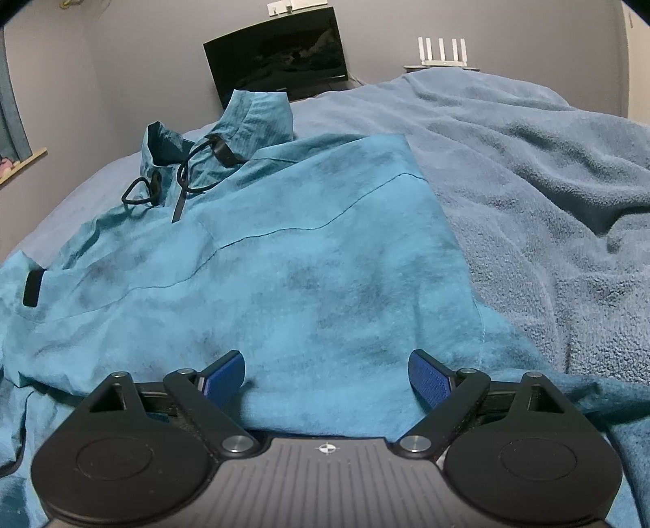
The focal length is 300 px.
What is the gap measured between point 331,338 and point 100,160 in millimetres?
2487

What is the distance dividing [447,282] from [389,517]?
0.167 meters

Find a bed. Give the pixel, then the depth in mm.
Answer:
[549, 203], 240 mm

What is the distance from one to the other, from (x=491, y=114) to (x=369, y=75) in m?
1.382

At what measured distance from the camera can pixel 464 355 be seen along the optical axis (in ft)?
0.507

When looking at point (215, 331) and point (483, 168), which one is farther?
point (483, 168)

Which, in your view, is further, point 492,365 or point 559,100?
point 559,100

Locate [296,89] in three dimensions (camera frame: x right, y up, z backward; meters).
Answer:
(-0.182, 1.104, -1.456)

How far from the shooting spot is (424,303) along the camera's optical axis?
0.184m

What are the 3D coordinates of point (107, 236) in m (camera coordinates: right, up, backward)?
(-0.329, 0.073, -0.362)

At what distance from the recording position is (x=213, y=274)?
26.2 cm

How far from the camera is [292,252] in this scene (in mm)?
253

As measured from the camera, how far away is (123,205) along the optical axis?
1.238 feet

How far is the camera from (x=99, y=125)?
160.4cm

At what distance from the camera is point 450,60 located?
50.91 inches

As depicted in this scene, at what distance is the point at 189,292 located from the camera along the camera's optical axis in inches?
9.97

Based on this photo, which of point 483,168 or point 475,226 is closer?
point 475,226

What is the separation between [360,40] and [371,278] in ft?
5.779
